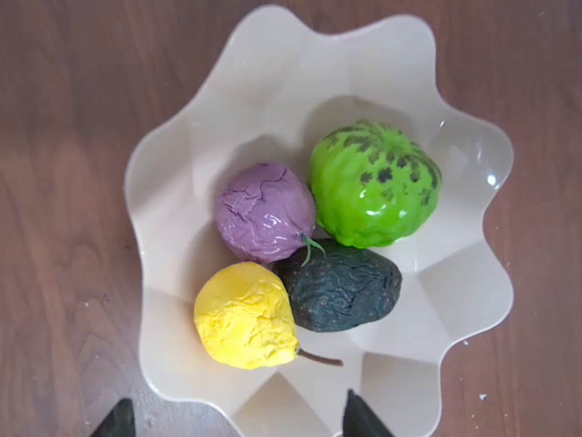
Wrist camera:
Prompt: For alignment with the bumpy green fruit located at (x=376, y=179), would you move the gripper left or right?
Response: Right!

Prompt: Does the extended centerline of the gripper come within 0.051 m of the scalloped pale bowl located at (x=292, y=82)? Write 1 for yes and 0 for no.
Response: 0

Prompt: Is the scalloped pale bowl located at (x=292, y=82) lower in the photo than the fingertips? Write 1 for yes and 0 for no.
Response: 0.

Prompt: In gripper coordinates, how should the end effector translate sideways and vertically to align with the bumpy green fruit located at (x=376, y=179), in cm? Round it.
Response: You'd move 7 cm right and 2 cm up.

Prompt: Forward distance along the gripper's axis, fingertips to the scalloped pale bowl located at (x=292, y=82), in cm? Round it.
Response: Around 17 cm forward.

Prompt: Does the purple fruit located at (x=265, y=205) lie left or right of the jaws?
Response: From what I can see, right.

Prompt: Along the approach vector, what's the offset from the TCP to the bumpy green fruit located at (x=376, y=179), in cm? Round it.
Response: About 11 cm along the axis.

